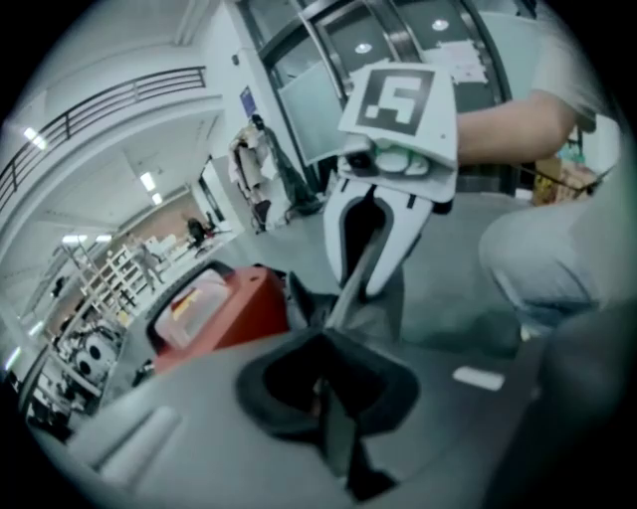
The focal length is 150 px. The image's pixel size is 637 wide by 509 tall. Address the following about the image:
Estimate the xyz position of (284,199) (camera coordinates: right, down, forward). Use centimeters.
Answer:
(-45.9, -72.9, 185.6)

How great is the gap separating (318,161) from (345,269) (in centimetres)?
250.3

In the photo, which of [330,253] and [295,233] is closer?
[330,253]

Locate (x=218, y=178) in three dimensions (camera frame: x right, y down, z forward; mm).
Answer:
(-1853, -1414, 2272)

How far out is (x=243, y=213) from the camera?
2691 mm

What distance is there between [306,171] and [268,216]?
0.94 meters

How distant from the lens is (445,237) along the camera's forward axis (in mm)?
694

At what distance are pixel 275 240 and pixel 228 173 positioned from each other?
2025 millimetres

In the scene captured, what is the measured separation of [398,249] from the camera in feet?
0.37

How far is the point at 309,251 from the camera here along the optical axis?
3.496 feet

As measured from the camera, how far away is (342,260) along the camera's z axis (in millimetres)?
147

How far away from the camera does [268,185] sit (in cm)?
206.5

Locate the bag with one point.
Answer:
[392,310]

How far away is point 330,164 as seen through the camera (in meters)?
2.19

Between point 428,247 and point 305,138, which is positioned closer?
point 428,247

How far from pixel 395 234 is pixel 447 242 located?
83.1 centimetres

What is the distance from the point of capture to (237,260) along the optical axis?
1392 millimetres

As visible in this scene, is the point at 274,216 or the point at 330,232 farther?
the point at 274,216

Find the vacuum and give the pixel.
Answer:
[224,317]
